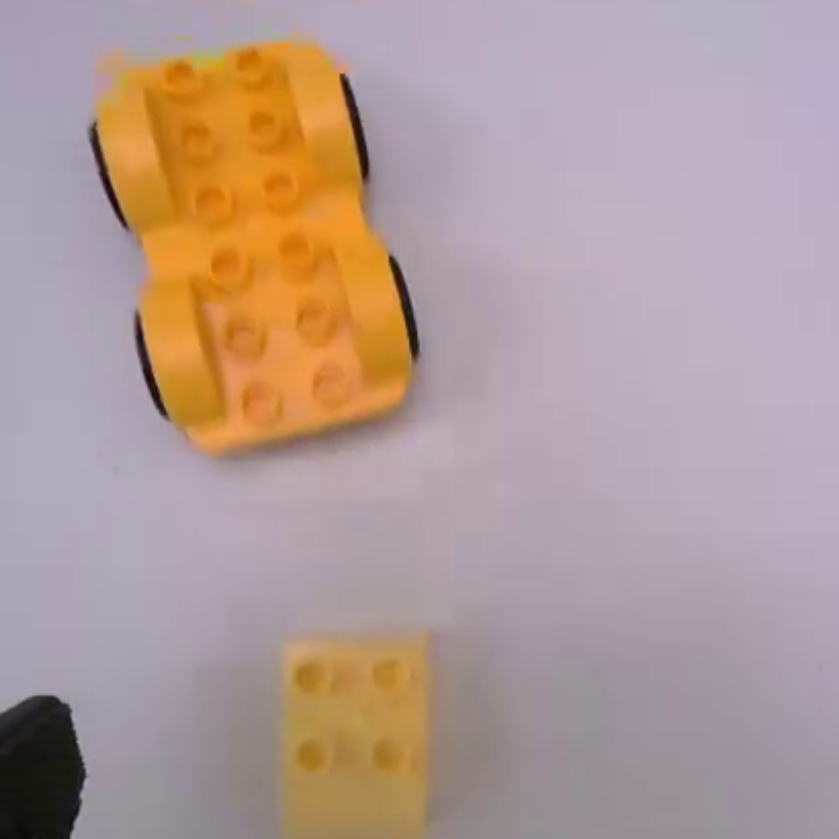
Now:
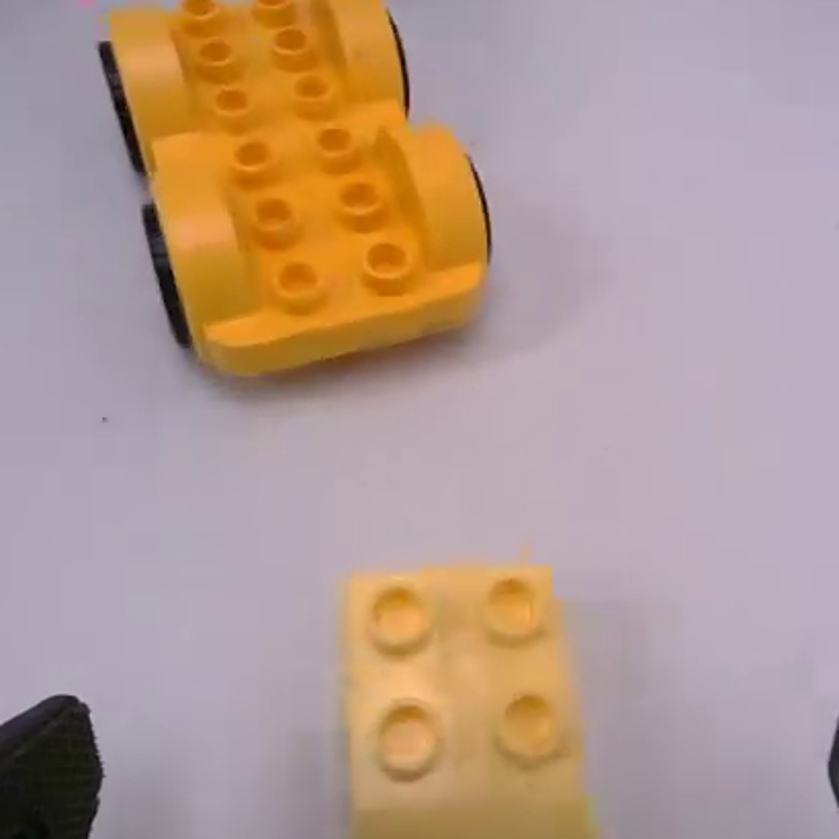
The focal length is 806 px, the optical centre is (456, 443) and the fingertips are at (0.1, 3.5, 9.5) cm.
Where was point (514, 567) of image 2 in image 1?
[393, 652]
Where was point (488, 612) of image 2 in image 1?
[373, 680]
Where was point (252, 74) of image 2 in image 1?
[228, 158]
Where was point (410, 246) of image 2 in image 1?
[348, 363]
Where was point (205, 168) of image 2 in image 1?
[182, 291]
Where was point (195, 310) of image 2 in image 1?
[174, 412]
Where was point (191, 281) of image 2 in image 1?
[170, 394]
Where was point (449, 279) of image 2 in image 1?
[378, 394]
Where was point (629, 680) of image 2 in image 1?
[483, 690]
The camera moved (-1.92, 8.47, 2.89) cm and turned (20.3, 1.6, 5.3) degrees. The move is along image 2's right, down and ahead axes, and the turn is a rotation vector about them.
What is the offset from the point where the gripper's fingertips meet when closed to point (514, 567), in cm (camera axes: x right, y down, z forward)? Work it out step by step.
Same point in image 1: (393, 652)
Lens distortion: small
Without the rotation = (393, 652) rotated by (-20.3, -1.6, -5.3) degrees = (395, 1012)
Shift in y = 1012 - 567 = 445 px
Pixels from centre = 1012 - 443 = 569 px
Depth = (focal length * move down - pixels from centre * move ahead) / shift = (806 * 8.47 - 569 * 2.89) / 445 = (6826.82 - 1644.41) / 445 = 5182.41 / 445 = 11.6 cm
Right of the camera = (x - centre x) * depth / focal length = (514 - 456) * 11.6 / 806 = 0.8 cm
Down from the camera = (y - centre y) * depth / focal length = (567 - 443) * 11.6 / 806 = 1.8 cm
From the fingertips = (right, down, depth) - fingertips = (0.8, 1.8, 11.6) - (0.1, 3.5, 9.5) = (0.7, -1.7, 2.1) cm
Between the fingers? no
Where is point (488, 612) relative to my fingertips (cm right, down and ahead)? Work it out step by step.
Same point in image 1: (373, 680)
Lens distortion: small
Without the rotation = (373, 680) rotated by (-20.3, -1.6, -5.3) degrees = (373, 1055)
Shift in y = 1055 - 612 = 443 px
Pixels from centre = 1055 - 443 = 612 px
Depth = (focal length * move down - pixels from centre * move ahead) / shift = (806 * 8.47 - 612 * 2.89) / 443 = (6826.82 - 1768.68) / 443 = 5058.14 / 443 = 11.4 cm
Right of the camera = (x - centre x) * depth / focal length = (488 - 456) * 11.4 / 806 = 0.5 cm
Down from the camera = (y - centre y) * depth / focal length = (612 - 443) * 11.4 / 806 = 2.4 cm
From the fingertips = (right, down, depth) - fingertips = (0.5, 2.4, 11.4) - (0.1, 3.5, 9.5) = (0.4, -1.1, 1.9) cm
Between the fingers? no
